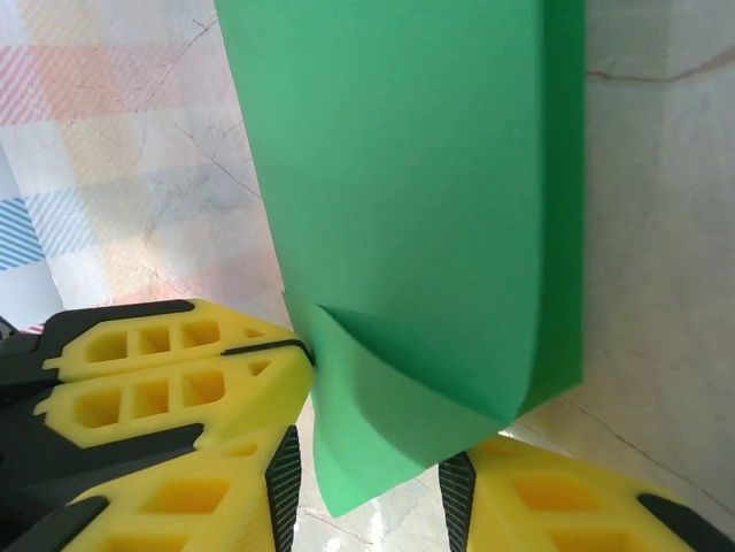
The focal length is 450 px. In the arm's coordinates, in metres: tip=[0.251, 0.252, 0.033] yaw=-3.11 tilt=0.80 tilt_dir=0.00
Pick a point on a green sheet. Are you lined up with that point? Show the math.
Green sheet: at (415, 127)
Spot straight below the gripper: (407, 419)
Error right in the image ≈ -0.004 m
Error up in the image ≈ 0.061 m
Image right, in the arm's axes = (cos(yaw), sin(yaw)) = (cos(-3.11), sin(-3.11)) = (-1.000, -0.032)
Image up, in the arm's axes = (-sin(yaw), cos(yaw)) = (0.032, -1.000)
Move = error right * image right + error up * image up = -0.004 * (-1.000, -0.032) + 0.061 * (0.032, -1.000) = (0.006, -0.061) m
New position = tip + move = (0.251, 0.252) + (0.006, -0.061) = (0.257, 0.191) m
Length of the move = sqrt(0.006^2 + (-0.061)^2) = 0.061 m
Lined up (within 0.02 m)? 0.061 >= 0.02, so no
